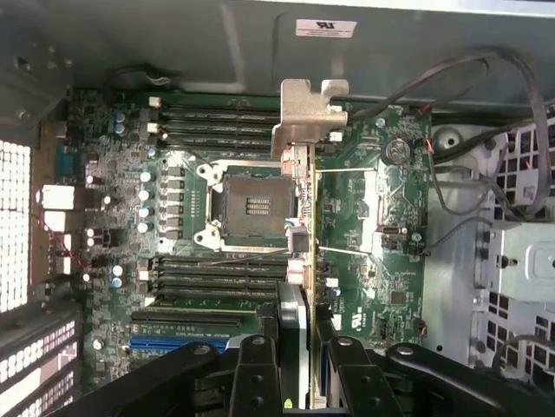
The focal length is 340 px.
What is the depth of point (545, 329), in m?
0.239
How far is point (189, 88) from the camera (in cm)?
27.8
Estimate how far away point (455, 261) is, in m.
0.304
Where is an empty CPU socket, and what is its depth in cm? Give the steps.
Pixel: (256, 206)
Edges: (223, 205), (292, 207)
Size in the image = sqrt((292 - 223)^2 + (207 - 205)^2) = 69 px
Real size ≈ 5.7 cm
Depth = focal length * real size / size in the image = 340 * 5.7 / 69 = 28.1 cm
